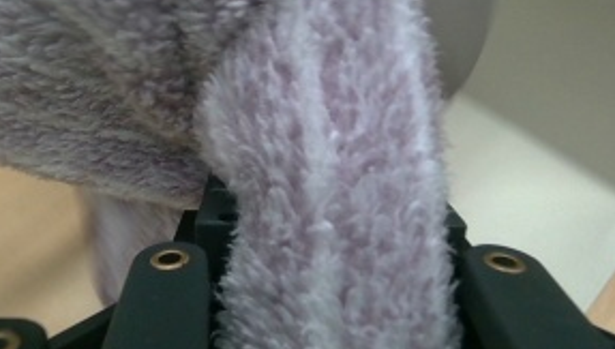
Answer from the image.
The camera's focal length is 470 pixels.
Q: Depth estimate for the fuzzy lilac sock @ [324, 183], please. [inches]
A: Maybe 2.7 inches.
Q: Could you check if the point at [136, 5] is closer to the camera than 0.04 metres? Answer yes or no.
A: No.
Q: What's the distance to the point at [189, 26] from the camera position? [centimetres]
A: Roughly 7.8 centimetres.
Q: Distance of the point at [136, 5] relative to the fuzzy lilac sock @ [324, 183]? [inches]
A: 1.8 inches or so.
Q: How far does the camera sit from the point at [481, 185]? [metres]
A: Looks like 0.188 metres.
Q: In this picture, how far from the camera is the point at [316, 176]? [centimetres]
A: 6.8 centimetres, roughly.
